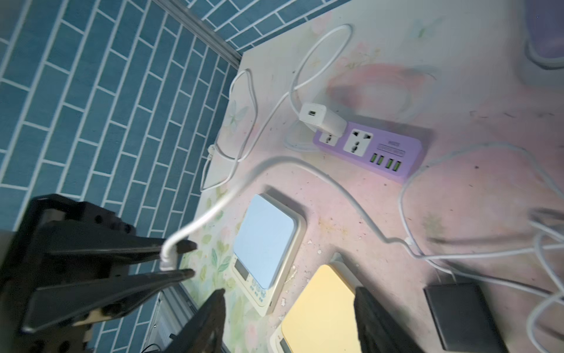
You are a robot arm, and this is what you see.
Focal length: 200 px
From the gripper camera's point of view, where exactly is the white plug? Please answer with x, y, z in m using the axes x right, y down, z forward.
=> (0.047, -0.084, 0.273)
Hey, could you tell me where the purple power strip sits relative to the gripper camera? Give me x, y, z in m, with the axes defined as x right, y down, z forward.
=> (0.136, -0.035, 0.259)
